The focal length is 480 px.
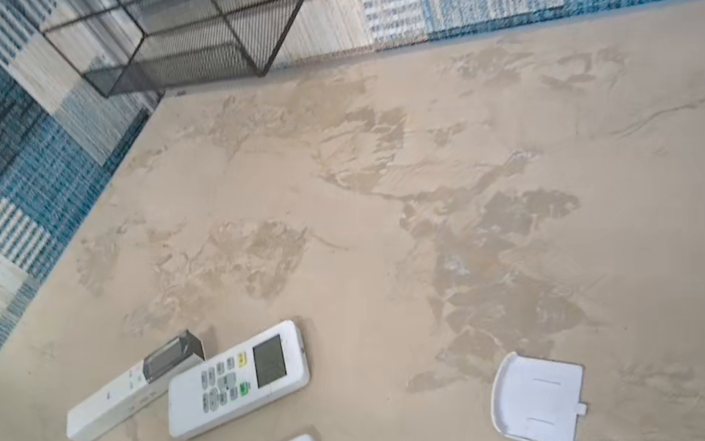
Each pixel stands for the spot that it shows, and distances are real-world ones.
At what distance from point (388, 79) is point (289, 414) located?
351 millimetres

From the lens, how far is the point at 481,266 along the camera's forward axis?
37.5cm

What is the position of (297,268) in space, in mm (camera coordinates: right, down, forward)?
(-52, 43, 445)

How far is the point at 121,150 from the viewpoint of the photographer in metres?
0.821

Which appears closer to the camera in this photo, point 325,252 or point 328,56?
point 325,252

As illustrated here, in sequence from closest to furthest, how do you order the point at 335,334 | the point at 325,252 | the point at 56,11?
the point at 335,334, the point at 325,252, the point at 56,11

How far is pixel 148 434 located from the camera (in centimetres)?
39.5

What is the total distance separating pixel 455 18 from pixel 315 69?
169 millimetres

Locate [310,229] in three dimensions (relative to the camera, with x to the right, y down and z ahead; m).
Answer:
(-0.043, 0.010, 0.469)

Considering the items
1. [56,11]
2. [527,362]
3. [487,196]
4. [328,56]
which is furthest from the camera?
[56,11]

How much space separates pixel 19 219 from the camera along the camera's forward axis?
672mm

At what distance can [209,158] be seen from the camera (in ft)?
2.051

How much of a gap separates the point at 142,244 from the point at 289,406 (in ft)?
1.053

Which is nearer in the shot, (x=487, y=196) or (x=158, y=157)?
(x=487, y=196)

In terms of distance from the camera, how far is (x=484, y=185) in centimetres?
41.9

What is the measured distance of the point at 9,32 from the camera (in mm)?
662

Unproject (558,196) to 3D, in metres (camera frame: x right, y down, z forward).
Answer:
(0.142, -0.013, 0.388)

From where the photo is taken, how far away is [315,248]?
1.482 feet

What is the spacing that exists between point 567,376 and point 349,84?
0.383 metres

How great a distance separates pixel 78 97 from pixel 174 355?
539mm

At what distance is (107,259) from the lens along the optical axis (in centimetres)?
58.9

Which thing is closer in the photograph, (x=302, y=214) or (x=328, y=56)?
(x=302, y=214)

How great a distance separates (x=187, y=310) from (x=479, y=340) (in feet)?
0.930
